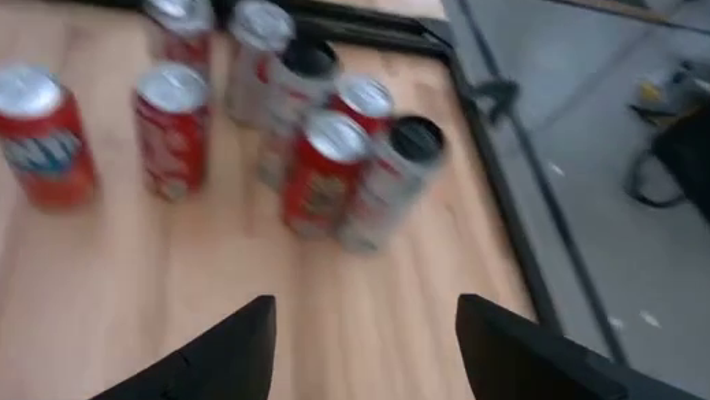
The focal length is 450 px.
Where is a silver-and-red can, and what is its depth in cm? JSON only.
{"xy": [171, 99], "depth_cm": 35.8}
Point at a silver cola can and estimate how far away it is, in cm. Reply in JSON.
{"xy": [402, 167], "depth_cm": 35.6}
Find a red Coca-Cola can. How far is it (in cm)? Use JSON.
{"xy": [363, 100], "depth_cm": 41.8}
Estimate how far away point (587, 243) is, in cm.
180.3
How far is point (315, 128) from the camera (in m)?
0.38
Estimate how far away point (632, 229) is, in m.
1.92
